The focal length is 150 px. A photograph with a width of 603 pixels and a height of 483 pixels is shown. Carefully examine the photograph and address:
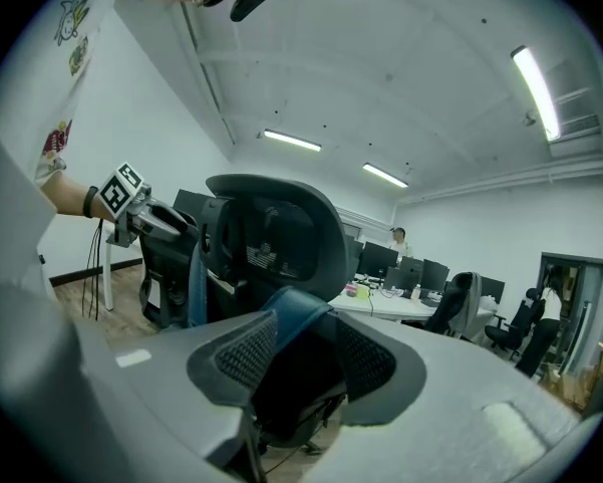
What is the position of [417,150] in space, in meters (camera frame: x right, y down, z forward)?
(2.246, -1.770, 2.212)

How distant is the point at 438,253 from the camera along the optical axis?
2434mm

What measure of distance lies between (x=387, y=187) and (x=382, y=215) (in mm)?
849

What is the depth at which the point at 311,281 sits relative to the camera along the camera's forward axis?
0.715 ft

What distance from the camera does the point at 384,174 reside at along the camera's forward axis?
8.772 ft

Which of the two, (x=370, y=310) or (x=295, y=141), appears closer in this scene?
(x=370, y=310)

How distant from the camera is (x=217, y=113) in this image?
242.2 centimetres

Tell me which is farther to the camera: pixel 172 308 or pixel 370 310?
pixel 370 310

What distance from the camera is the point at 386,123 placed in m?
1.965

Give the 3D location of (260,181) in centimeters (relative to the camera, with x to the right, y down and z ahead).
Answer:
(-4.9, -7.2, 17.1)

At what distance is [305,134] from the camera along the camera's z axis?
2920 millimetres

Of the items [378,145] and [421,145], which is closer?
[421,145]

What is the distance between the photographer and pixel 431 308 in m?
1.041

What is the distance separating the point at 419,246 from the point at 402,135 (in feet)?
7.898

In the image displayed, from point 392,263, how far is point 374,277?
314 millimetres

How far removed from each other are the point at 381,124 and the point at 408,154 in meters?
0.939

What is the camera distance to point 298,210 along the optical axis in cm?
20.6
